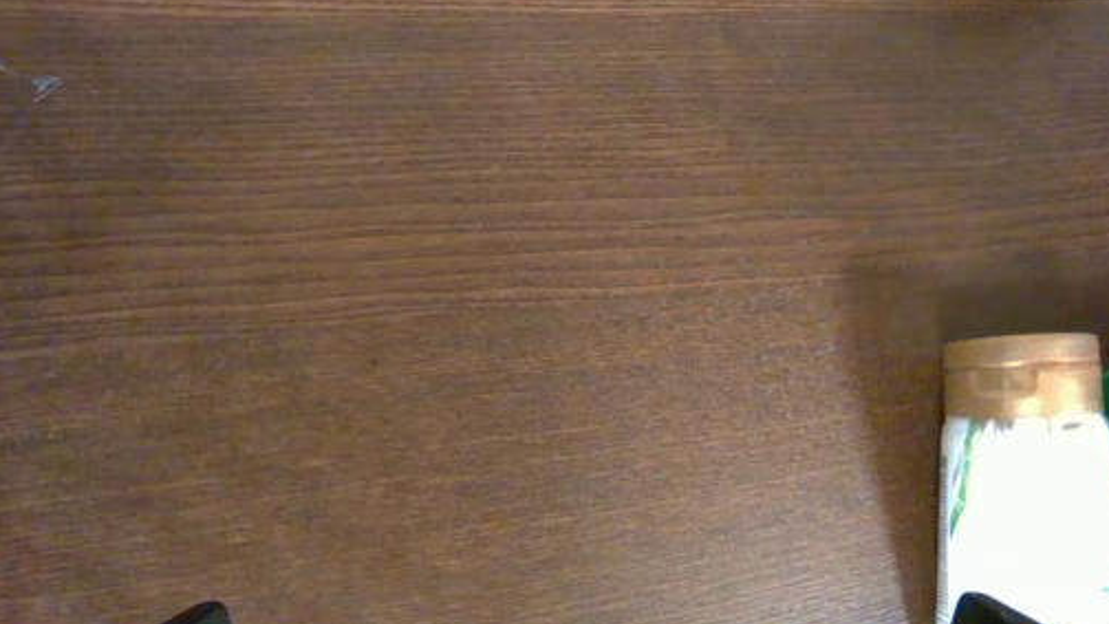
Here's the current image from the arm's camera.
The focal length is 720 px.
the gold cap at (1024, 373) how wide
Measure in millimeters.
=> 27 mm
